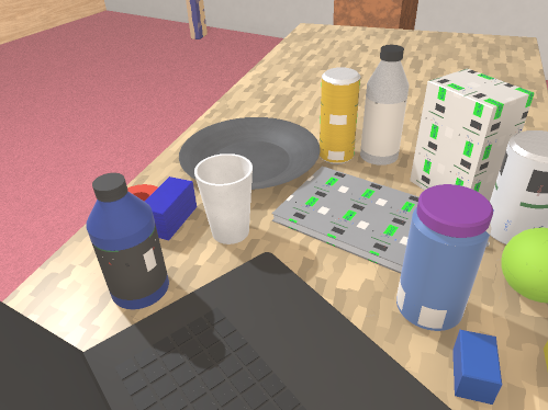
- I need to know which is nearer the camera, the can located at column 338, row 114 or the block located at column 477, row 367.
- Comparing the can located at column 338, row 114 with the block located at column 477, row 367, the nearer to the camera is the block.
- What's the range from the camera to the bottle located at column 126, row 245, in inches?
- The bottle located at column 126, row 245 is at a depth of 17.0 inches.
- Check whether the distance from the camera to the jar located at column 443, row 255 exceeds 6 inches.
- yes
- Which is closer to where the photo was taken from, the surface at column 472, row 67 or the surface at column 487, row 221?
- Of the surface at column 472, row 67 and the surface at column 487, row 221, the one in front from the camera's view is the surface at column 487, row 221.
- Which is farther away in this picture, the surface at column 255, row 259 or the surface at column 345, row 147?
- Seen from the camera, of the surface at column 255, row 259 and the surface at column 345, row 147 the further one is the surface at column 345, row 147.
